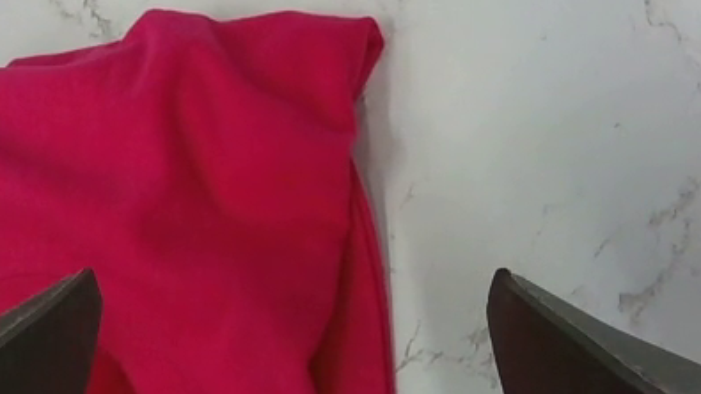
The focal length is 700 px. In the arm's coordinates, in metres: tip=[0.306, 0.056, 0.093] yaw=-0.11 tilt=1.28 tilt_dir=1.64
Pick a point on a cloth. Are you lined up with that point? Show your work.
Cloth: pixel (171, 160)
Spot straight below the gripper: (429, 343)
Gap right in the picture ≈ -0.070 m
Gap up in the picture ≈ 0.062 m
Picture right, in the arm's axes = (cos(yaw), sin(yaw)) = (cos(-0.11), sin(-0.11)) = (0.994, -0.110)
Picture up, in the arm's axes = (-sin(yaw), cos(yaw)) = (0.110, 0.994)
Move = gap right · picture right + gap up · picture up = -0.070 · (0.994, -0.110) + 0.062 · (0.110, 0.994) = (-0.063, 0.069) m
New position = tip + move = (0.306, 0.056) + (-0.063, 0.069) = (0.243, 0.125) m
Distance to move = √((-0.063)² + 0.069²) = 0.093 m
Lined up (within 0.02 m)? 0.093 ≥ 0.02, so no
